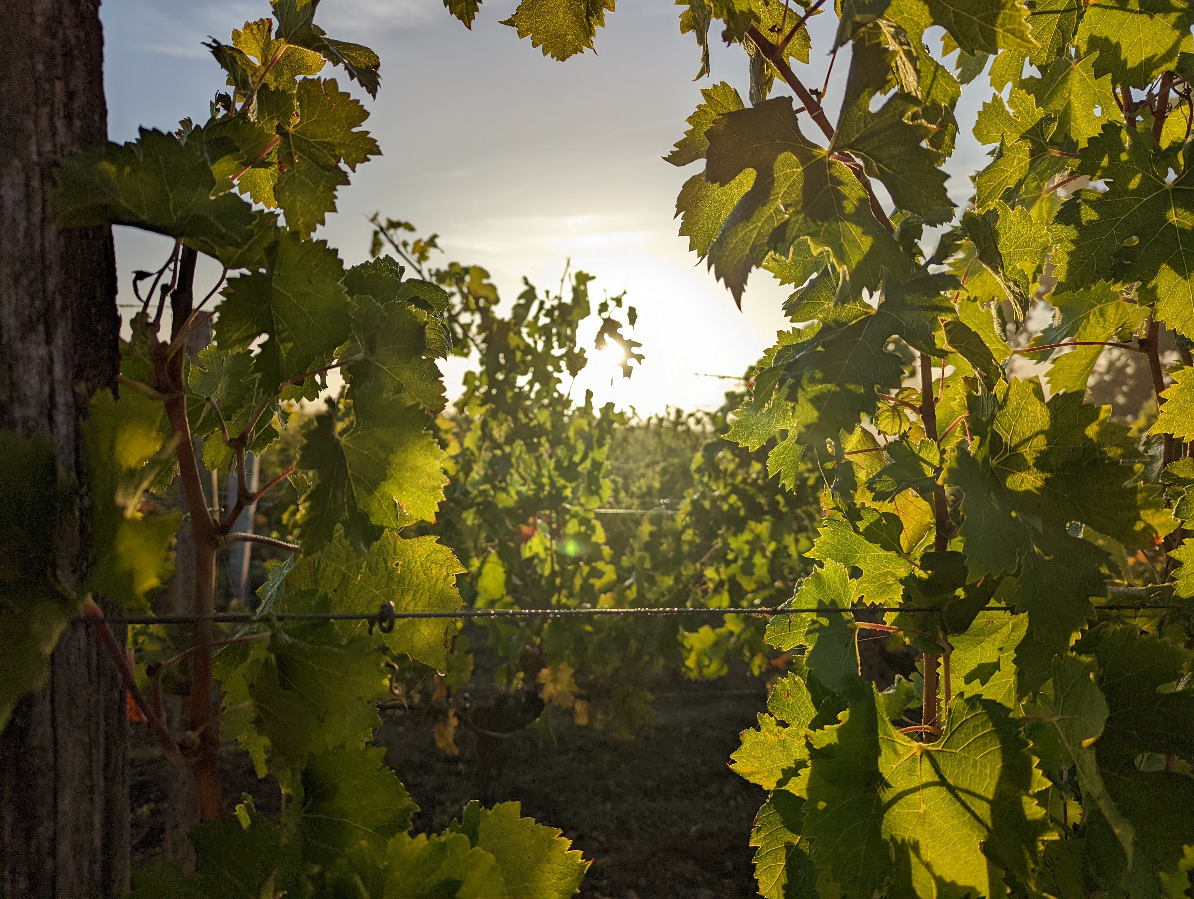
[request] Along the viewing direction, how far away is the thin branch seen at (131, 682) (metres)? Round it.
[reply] about 0.45 metres
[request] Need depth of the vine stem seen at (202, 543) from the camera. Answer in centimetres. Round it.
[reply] about 49 centimetres
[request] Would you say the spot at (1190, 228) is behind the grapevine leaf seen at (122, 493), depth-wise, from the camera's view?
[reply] yes
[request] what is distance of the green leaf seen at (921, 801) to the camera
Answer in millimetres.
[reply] about 560 millimetres
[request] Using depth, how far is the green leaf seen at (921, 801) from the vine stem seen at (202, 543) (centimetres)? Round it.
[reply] about 44 centimetres
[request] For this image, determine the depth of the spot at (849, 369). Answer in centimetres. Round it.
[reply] about 53 centimetres
